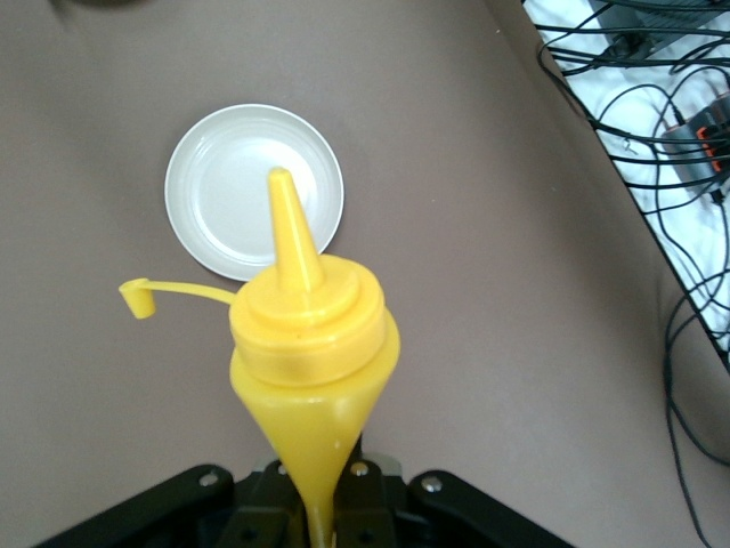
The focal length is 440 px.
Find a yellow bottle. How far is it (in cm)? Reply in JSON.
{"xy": [313, 325], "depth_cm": 10.0}
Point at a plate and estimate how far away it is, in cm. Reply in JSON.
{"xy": [217, 193], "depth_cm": 50.9}
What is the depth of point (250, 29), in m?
0.503
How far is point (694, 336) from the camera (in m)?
0.590
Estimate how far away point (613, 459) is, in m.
0.594
